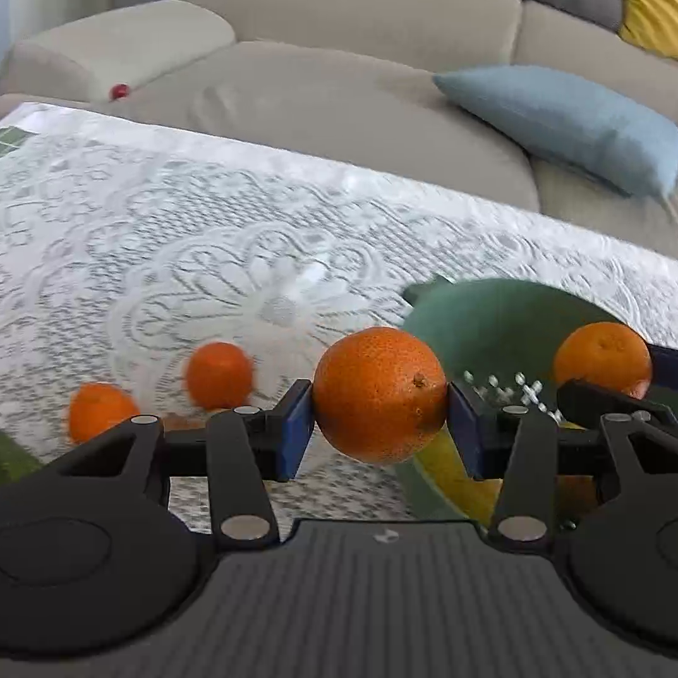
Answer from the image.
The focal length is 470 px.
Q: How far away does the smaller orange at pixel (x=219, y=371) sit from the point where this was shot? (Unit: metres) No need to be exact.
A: Estimated at 0.26 m.
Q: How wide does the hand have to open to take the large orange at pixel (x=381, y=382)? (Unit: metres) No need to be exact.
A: My estimate is 0.04 m.
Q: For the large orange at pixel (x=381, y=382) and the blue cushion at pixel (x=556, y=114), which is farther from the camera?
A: My answer is the blue cushion.
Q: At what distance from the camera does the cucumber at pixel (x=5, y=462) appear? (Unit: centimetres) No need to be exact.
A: 17 cm from the camera.
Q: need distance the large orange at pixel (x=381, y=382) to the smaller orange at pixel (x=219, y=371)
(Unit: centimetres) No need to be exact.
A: That's roughly 16 cm.
